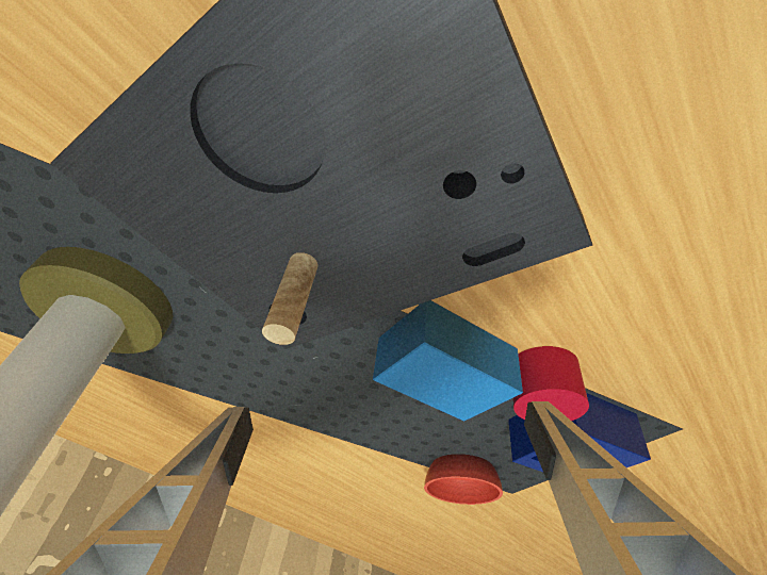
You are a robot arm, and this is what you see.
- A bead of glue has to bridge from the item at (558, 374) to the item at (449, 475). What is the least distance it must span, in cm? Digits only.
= 13.6
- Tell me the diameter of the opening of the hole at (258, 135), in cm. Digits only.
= 5.4
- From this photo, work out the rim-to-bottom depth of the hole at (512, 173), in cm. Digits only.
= 0.8
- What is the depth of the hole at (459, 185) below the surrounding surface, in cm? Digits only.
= 2.1
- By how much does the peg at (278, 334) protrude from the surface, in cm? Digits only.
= 4.7
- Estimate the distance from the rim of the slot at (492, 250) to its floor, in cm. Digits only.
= 0.7
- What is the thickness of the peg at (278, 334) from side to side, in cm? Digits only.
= 1.5
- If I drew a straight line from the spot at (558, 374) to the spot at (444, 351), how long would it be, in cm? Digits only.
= 8.1
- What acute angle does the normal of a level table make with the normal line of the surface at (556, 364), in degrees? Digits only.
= 90
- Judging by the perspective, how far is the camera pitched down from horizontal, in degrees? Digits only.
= 43
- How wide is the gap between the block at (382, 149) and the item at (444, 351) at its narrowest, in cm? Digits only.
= 1.8
